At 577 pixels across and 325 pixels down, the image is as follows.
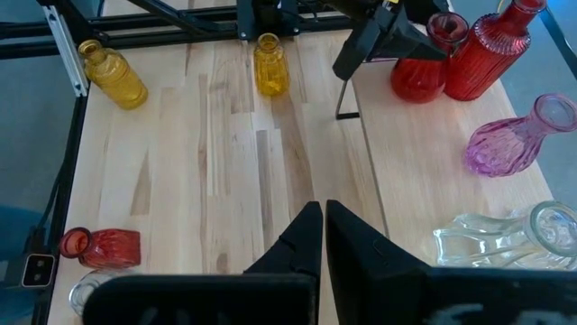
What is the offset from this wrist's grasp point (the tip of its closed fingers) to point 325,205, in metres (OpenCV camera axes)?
(0.040, 0.050, 0.366)

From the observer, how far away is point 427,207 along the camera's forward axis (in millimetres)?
327

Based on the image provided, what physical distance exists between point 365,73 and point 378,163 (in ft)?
0.43

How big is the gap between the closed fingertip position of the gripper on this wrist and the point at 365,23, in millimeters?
214

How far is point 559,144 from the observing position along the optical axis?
4.667 ft

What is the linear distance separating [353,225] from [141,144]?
523mm

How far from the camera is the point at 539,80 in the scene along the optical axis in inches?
61.66

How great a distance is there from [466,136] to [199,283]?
39.8 cm

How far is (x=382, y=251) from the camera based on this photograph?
0.07 metres

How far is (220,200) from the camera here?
47.9cm

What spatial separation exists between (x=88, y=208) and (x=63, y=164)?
10.1 cm

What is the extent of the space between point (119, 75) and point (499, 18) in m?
0.53

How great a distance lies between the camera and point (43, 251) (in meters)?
0.42

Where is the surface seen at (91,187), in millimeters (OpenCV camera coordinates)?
(-340, 41, 487)

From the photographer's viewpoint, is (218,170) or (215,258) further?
(218,170)

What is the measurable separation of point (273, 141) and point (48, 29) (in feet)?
1.71

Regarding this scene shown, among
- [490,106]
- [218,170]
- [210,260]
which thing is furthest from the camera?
[218,170]

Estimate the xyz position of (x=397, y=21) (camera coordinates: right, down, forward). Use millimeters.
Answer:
(94, -130, 267)

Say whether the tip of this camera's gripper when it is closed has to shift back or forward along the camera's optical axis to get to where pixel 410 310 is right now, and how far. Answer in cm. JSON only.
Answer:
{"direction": "back", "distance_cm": 6.6}

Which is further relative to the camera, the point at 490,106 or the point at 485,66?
the point at 490,106

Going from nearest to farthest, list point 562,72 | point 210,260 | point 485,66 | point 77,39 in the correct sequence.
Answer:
1. point 485,66
2. point 210,260
3. point 77,39
4. point 562,72

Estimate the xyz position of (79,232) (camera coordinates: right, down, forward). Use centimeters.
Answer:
(-26.0, 8.5, 35.2)

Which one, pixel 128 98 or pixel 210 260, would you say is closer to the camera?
pixel 210 260

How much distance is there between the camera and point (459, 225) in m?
0.32

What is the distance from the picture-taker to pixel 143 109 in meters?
0.54

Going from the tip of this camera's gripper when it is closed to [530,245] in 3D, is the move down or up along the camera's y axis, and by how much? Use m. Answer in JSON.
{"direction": "down", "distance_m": 0.041}

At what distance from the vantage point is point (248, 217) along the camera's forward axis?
1.540ft
